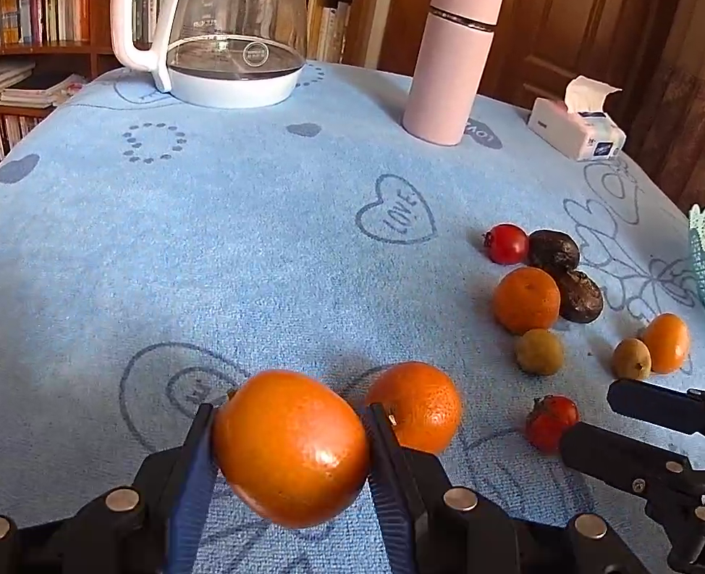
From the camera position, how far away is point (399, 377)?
0.170 metres

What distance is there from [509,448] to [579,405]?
60mm

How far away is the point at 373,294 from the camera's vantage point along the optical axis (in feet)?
0.805

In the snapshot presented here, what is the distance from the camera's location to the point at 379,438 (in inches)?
4.12

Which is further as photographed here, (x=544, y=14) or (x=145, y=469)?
(x=544, y=14)

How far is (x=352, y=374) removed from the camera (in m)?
0.203

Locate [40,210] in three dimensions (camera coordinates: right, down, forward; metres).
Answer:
(-0.190, -0.049, 0.222)

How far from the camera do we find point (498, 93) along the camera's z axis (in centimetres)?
122.5

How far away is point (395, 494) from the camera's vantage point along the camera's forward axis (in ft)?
0.271

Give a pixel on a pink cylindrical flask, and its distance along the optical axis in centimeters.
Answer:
(452, 59), 37.0 centimeters

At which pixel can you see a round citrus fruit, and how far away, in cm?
[290, 448], 9.5 cm

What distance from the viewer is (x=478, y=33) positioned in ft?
1.143

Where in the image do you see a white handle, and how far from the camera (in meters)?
[125, 3], 0.301 meters

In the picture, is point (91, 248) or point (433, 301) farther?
point (433, 301)

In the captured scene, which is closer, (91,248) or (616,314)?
(91,248)

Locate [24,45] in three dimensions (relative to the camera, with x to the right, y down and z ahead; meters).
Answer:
(-1.170, -0.924, 1.133)

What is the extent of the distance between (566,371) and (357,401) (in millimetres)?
132

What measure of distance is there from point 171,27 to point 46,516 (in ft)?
1.328

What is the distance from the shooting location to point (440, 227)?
0.312 meters

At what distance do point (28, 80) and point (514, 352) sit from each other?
197.2 cm

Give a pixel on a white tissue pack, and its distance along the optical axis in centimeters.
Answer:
(578, 124), 48.5 centimeters
